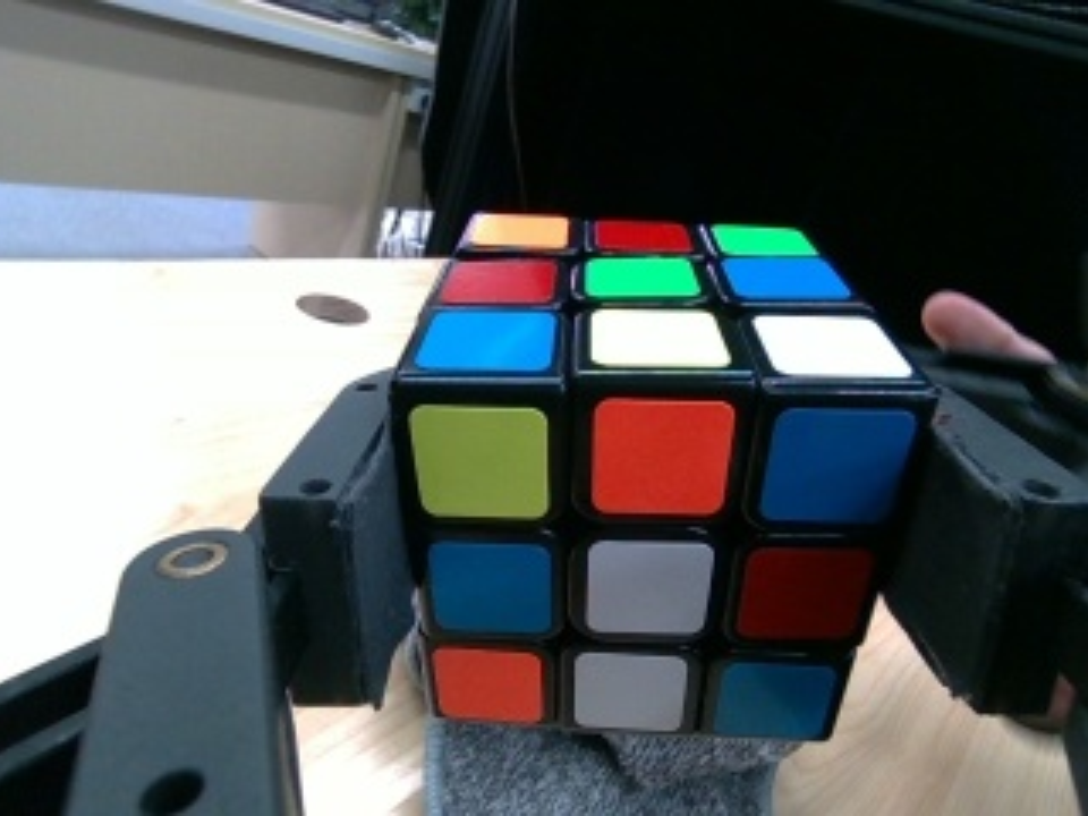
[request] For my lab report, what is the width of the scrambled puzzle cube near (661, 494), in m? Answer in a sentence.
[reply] Edge to edge, the scrambled puzzle cube near (661, 494) spans 0.06 m.
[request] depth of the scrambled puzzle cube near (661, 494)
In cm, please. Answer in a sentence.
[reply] The scrambled puzzle cube near (661, 494) sits 9 cm from the camera.
